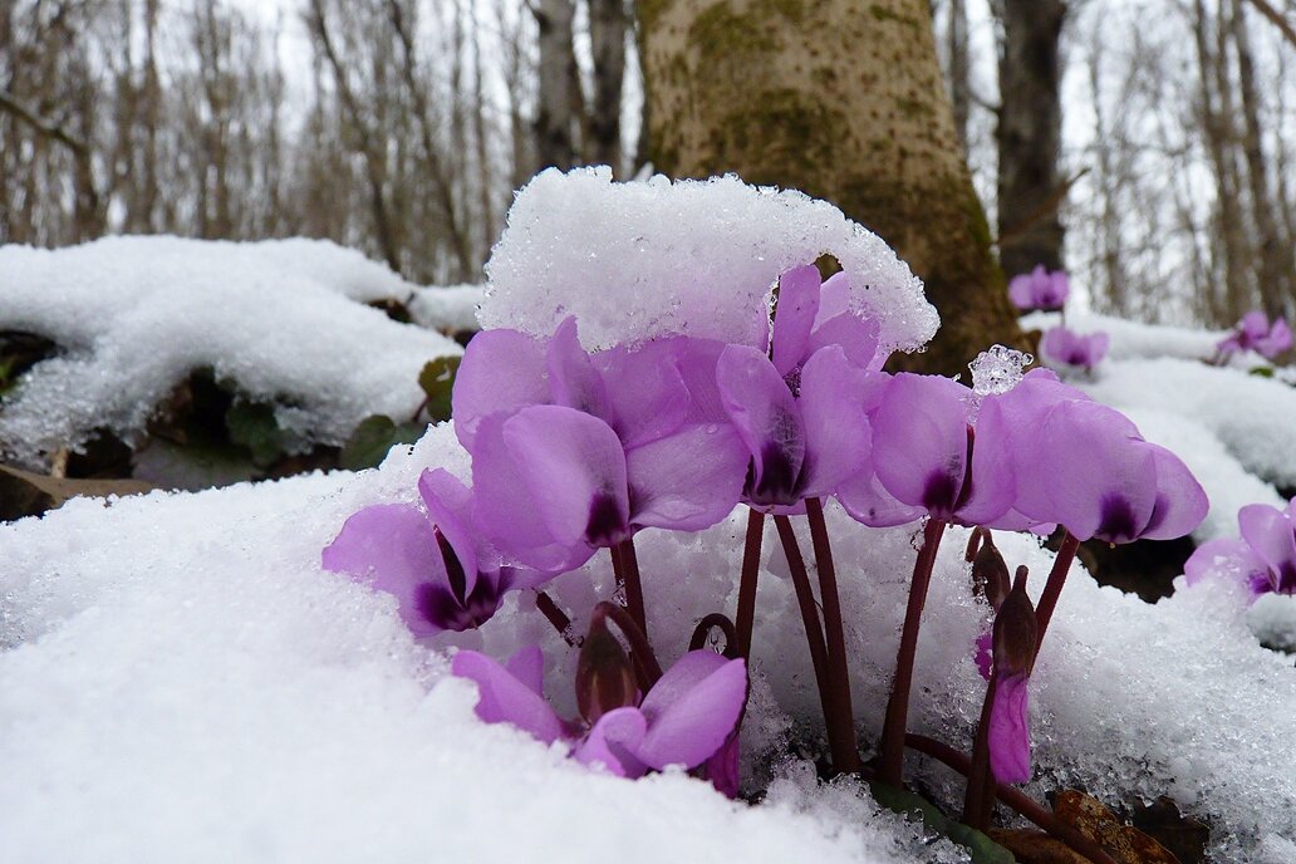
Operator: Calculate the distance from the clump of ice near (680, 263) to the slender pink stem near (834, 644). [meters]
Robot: Roughly 0.056 meters
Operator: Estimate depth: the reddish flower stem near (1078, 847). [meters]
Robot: Roughly 0.176 meters
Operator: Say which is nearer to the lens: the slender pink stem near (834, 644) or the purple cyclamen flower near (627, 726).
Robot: The purple cyclamen flower
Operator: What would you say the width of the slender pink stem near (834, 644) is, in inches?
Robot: Roughly 0.1 inches
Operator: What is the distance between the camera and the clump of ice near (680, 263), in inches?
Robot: Roughly 6.9 inches
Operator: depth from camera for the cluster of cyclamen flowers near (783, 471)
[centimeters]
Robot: Roughly 16.5 centimeters
